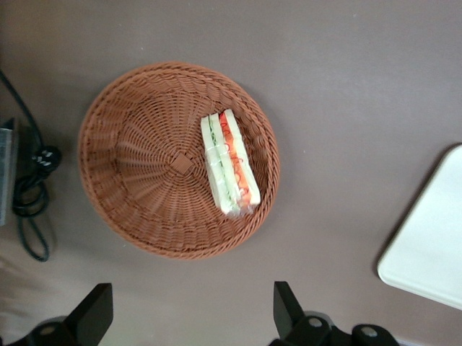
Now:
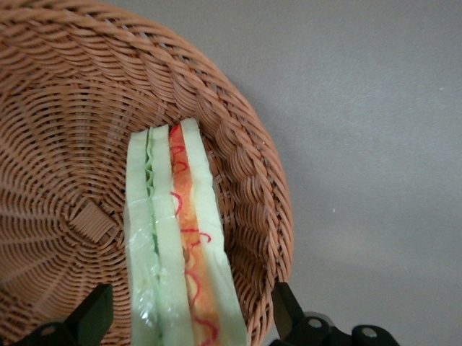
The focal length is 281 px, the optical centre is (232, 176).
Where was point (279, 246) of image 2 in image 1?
[273, 166]
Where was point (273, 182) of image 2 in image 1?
[268, 136]
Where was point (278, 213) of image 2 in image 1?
[271, 151]
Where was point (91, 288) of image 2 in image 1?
[180, 199]
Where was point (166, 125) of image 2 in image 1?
[217, 113]
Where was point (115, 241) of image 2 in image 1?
[193, 173]
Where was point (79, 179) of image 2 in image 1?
[175, 142]
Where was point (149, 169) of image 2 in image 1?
[213, 134]
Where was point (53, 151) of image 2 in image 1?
[161, 129]
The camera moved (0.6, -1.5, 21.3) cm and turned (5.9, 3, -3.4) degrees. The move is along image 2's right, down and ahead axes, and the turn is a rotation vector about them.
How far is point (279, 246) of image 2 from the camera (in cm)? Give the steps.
In image 1: (273, 166)
Lens distortion: small
Corrected for the turn = (273, 166) rotated by (-5.9, -3, 3.4) degrees = (258, 197)
Parallax in y = 197 - 246 = -49 px
Pixels from centre = 197 - 176 = 21 px
Depth = (focal length * move down - pixels from centre * move ahead) / parallax = (281 * (-1.5) - 21 * 21.3) / (-49) = (-421.5 - 447.3) / (-49) = -868.8 / (-49) = 17.7 cm
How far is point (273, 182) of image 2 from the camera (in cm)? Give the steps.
In image 1: (268, 136)
Lens distortion: small
Corrected for the turn = (268, 136) rotated by (-5.9, -3, 3.4) degrees = (254, 167)
Parallax in x = 254 - 273 = -19 px
Pixels from centre = 254 - 232 = 22 px
Depth = (focal length * move right - pixels from centre * move ahead) / parallax = (281 * 0.6 - 22 * 21.3) / (-19) = (168.6 - 468.6) / (-19) = -300 / (-19) = 15.8 cm
